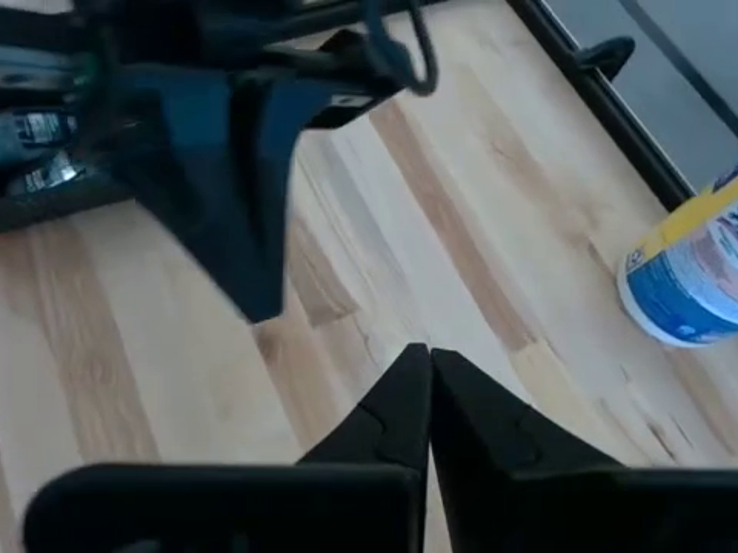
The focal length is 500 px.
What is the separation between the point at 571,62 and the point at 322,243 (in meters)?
0.339

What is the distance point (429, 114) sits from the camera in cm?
48.9

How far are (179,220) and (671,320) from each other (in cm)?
38.2

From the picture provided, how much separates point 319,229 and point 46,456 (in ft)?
0.824

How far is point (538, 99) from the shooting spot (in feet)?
1.688

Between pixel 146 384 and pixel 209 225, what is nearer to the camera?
pixel 209 225

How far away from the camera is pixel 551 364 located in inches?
15.75

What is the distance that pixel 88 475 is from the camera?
0.116 feet

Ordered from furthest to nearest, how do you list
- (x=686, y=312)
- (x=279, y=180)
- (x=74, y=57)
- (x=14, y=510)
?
(x=686, y=312), (x=14, y=510), (x=279, y=180), (x=74, y=57)

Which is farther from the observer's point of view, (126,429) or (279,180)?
(126,429)

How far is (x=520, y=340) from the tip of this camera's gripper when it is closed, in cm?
31.9

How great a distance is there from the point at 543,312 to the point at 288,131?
31.5cm

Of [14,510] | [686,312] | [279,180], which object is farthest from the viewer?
[686,312]

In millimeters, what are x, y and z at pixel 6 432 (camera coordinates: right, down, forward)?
(-242, 104, 337)

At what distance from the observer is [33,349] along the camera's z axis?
0.361 m

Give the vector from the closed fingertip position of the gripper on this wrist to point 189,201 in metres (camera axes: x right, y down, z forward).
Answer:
(-0.067, -0.041, 0.042)

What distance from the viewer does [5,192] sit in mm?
380

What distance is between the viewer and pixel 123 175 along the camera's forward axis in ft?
0.531

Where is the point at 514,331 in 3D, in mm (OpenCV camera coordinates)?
(120, 45, 408)

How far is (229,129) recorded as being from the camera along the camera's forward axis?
15.9cm

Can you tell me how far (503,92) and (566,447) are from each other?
51.1 centimetres

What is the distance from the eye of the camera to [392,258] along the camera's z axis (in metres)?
0.422

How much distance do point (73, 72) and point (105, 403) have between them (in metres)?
0.280

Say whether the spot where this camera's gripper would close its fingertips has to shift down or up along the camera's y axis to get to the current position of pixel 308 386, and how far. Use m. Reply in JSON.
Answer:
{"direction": "down", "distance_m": 0.063}

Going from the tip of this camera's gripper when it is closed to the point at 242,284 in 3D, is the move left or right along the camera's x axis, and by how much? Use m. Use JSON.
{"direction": "left", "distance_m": 0.053}

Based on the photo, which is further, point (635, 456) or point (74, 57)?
point (635, 456)

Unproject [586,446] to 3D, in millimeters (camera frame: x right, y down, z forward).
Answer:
(27, 21, 61)
